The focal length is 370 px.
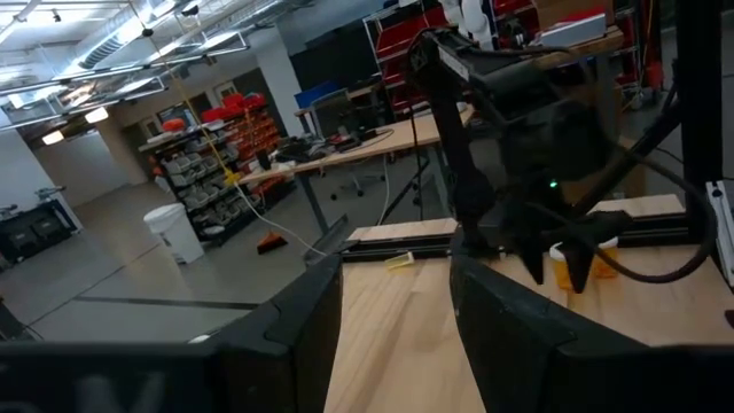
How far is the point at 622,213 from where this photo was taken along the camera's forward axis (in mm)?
386

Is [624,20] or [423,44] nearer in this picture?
[423,44]

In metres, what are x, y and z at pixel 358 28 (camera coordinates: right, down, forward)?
(-0.134, -2.228, 4.531)

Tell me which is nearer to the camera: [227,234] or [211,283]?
[211,283]

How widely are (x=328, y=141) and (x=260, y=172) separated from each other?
0.581 m

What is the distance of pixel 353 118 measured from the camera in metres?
3.172

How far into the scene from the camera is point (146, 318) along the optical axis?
298.7 cm

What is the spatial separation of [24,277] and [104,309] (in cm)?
261.5

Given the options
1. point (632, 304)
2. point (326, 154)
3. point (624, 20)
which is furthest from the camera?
point (624, 20)

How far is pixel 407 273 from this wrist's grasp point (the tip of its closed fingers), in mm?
715

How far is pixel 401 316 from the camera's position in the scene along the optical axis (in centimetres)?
68.5

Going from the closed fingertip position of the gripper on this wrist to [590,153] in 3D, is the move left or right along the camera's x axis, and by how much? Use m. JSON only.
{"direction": "right", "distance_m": 0.202}

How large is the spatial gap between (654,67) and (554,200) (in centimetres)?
399.7

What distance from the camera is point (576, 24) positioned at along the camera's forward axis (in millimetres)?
1895

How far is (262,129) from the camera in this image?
4.689 meters

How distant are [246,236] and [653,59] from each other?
4313 millimetres

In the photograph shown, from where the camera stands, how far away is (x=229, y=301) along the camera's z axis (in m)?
2.804

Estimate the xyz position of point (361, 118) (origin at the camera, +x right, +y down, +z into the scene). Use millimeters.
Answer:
(-64, -773, 3154)

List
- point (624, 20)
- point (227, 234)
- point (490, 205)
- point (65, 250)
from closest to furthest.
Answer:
point (490, 205) < point (624, 20) < point (227, 234) < point (65, 250)

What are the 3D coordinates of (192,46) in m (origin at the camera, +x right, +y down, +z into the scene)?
(-2.564, -2.362, 5.323)

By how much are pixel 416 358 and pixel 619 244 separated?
413 millimetres

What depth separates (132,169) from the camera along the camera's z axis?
18.326ft

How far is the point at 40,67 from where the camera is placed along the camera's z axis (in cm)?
500.6

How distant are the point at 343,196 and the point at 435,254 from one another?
3.241 m

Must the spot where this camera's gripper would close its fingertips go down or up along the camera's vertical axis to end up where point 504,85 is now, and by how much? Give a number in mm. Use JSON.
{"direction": "up", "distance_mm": 158}

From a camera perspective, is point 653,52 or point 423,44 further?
point 653,52

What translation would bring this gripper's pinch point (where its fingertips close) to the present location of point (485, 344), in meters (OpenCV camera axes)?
(0.016, 0.012, -0.026)
